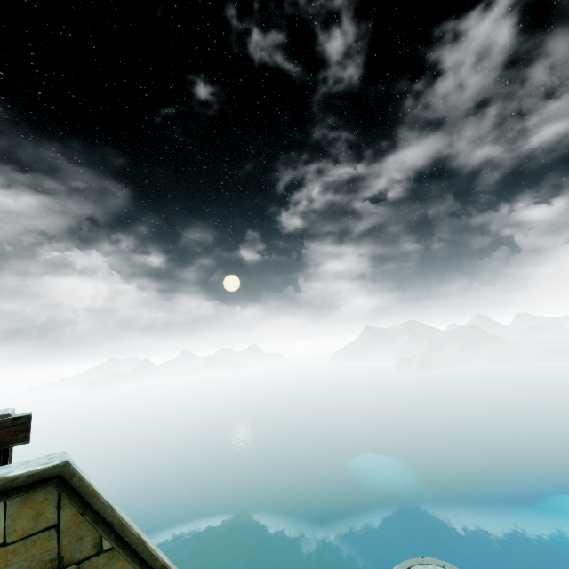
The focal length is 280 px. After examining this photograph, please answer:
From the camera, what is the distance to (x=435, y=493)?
238 ft

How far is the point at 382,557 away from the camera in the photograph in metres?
59.8

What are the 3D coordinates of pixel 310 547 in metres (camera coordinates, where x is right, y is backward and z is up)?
(6.03, -65.38, -60.37)

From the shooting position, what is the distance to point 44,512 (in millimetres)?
4422

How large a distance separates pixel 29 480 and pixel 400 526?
88.5m

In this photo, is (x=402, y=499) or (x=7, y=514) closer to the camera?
(x=7, y=514)

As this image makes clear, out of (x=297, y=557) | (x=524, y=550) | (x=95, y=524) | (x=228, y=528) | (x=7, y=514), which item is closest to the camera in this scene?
(x=7, y=514)

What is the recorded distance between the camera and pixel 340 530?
6944cm

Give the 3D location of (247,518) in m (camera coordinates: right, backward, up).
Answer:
(-9.95, -76.75, -63.20)

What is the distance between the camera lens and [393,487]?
247 feet

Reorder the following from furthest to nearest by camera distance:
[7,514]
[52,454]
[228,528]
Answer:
[228,528] > [52,454] > [7,514]

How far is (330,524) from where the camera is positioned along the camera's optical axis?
7188 centimetres

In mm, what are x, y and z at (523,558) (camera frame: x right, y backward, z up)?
(43789, -52188, -50312)

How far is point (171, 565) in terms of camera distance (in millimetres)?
5320

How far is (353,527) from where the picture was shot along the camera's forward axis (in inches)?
2771

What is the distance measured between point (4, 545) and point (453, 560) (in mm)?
77724

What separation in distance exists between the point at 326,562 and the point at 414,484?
1200 inches

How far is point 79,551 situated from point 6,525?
1.16 meters

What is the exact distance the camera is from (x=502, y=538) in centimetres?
5572

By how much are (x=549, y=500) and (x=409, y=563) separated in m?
61.9

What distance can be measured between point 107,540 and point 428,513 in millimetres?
88105

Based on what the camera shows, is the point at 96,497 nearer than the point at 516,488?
Yes
